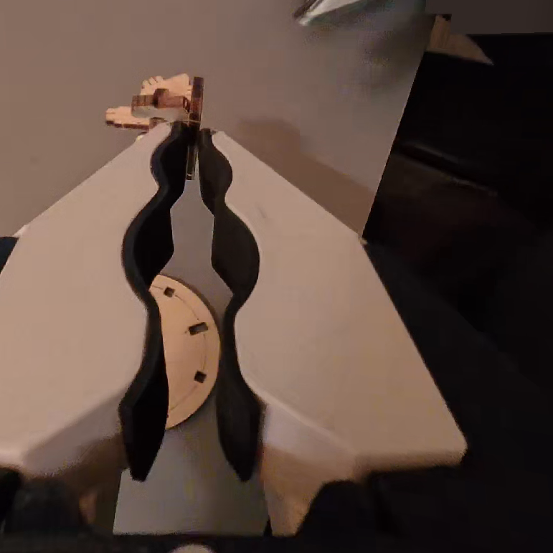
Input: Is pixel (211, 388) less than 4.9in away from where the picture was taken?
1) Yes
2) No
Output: 2
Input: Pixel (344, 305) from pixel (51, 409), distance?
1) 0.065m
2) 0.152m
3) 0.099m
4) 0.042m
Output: 4
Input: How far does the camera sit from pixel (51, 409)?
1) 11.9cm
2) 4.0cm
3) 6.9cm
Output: 3
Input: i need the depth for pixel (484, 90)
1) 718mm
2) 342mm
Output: 2
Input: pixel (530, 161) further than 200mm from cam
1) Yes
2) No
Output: 1
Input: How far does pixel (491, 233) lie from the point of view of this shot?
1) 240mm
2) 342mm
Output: 2
